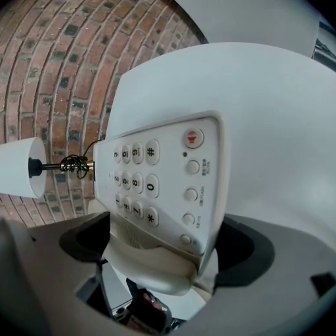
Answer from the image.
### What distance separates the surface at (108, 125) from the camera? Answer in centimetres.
~29.5 centimetres

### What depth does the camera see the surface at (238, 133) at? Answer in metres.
~0.112 metres

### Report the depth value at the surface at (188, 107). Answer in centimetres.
~13.3 centimetres

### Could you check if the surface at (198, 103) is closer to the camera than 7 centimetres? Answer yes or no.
No

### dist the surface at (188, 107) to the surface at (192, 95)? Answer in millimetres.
~21 millimetres

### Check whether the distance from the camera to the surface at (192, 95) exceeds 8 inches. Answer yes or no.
No

